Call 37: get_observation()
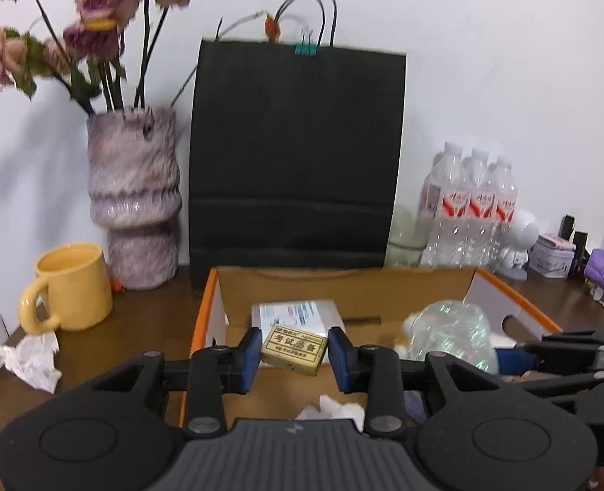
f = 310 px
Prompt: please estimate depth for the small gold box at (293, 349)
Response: Around 13.4 centimeters.

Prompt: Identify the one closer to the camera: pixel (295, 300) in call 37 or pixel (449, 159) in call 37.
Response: Pixel (295, 300) in call 37, I think.

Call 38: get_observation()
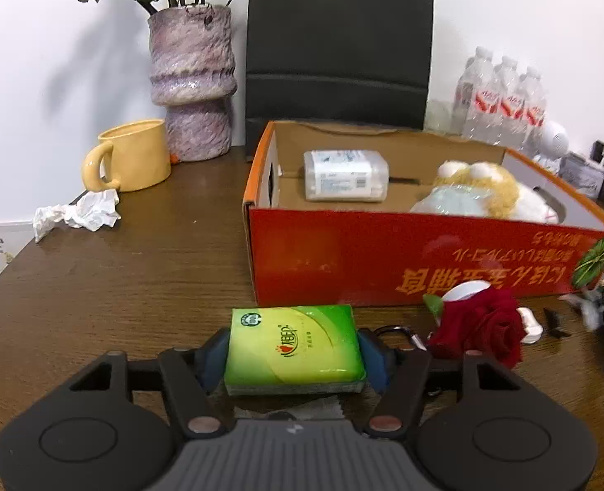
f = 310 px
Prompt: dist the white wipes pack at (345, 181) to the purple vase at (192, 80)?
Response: Looks like 25.8 centimeters.

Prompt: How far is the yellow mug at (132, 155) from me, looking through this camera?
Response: The camera is 32.5 centimeters from the yellow mug at (132, 155).

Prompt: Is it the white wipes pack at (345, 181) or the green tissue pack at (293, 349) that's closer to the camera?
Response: The green tissue pack sits closer.

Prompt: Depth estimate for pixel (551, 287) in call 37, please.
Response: I'd say 48.0 centimeters.

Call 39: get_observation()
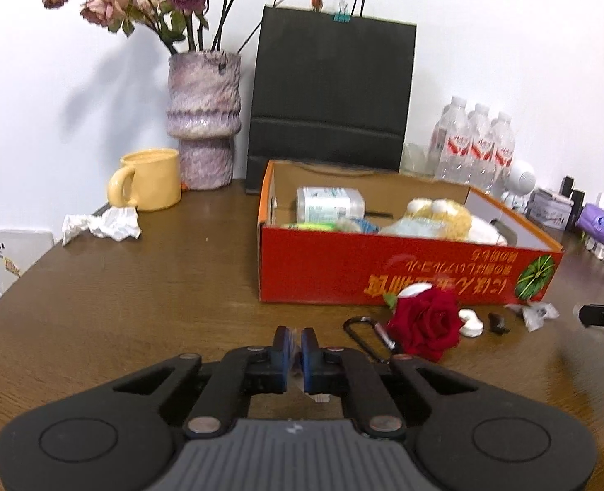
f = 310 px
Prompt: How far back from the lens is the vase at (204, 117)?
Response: I'd estimate 44.5 centimeters.

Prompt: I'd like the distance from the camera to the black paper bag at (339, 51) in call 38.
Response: Maybe 35.5 centimeters.

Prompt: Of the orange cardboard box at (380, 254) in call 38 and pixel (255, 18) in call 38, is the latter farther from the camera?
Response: Yes

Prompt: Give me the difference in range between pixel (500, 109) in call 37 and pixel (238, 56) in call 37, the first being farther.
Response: My estimate is 15.3 centimeters.

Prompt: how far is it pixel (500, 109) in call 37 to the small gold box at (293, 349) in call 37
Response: The distance is about 59.3 centimeters.

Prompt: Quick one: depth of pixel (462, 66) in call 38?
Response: Its depth is about 44.5 centimeters.

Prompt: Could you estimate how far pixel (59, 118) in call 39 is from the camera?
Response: It's roughly 52.0 centimeters from the lens.

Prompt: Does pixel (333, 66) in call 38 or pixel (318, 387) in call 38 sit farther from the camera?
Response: It would be pixel (333, 66) in call 38.

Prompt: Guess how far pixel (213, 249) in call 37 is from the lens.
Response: Roughly 37.4 centimeters from the viewpoint.

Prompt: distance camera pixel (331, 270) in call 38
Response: Its depth is about 17.1 centimeters.

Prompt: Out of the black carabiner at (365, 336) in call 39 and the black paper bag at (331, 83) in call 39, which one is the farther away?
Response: My answer is the black paper bag.

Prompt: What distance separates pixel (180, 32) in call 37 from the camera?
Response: I'd say 36.4 centimeters.

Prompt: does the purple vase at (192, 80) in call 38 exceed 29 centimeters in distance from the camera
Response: Yes

